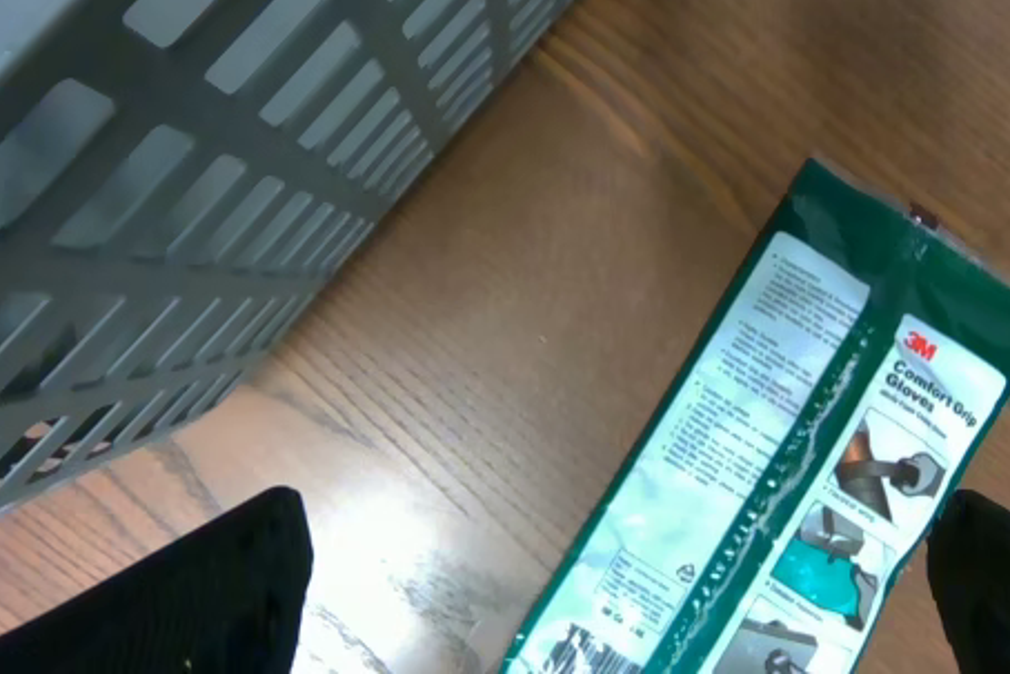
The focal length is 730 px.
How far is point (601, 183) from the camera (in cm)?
34.3
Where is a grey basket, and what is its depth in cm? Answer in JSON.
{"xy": [152, 181], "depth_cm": 12.8}
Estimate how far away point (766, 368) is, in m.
0.328
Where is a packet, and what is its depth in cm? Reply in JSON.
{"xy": [864, 348], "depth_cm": 33.1}
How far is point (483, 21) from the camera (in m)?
0.218
